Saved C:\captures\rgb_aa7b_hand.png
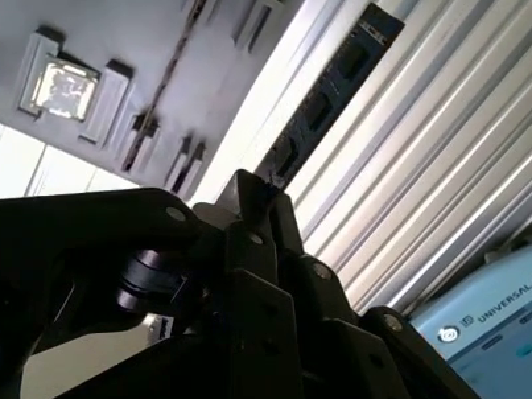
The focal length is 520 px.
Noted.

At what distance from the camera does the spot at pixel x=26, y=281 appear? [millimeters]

73 mm

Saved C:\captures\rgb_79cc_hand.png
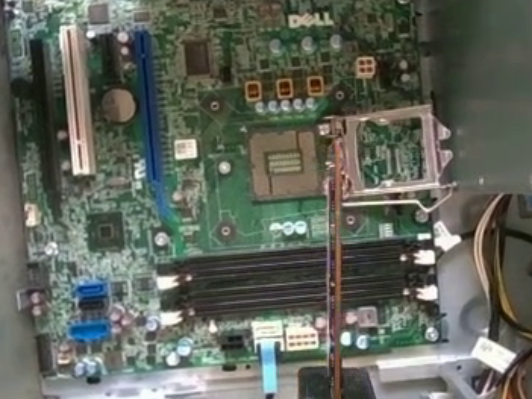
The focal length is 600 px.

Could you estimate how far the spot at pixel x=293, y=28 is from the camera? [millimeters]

356 mm

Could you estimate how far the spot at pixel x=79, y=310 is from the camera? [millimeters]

356 mm

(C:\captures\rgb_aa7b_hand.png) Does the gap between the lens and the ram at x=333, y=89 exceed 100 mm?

Yes

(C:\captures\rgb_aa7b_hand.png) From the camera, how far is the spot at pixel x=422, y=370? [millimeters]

104 mm

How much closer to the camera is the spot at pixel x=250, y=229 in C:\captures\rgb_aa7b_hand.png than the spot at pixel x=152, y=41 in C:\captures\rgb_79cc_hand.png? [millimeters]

238 mm

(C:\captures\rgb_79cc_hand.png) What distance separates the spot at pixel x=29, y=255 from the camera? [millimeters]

364 mm

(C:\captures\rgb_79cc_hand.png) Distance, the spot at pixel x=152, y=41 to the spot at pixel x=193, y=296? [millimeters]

153 mm

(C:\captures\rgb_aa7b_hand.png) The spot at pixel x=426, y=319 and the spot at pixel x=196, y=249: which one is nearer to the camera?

The spot at pixel x=196, y=249

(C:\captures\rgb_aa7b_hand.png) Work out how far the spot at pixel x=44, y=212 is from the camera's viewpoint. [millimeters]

88 mm

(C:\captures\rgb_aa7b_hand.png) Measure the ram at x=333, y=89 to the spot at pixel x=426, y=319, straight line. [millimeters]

309 mm

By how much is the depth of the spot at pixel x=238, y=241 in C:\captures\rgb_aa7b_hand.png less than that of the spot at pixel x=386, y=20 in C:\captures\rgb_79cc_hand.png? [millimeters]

239 mm

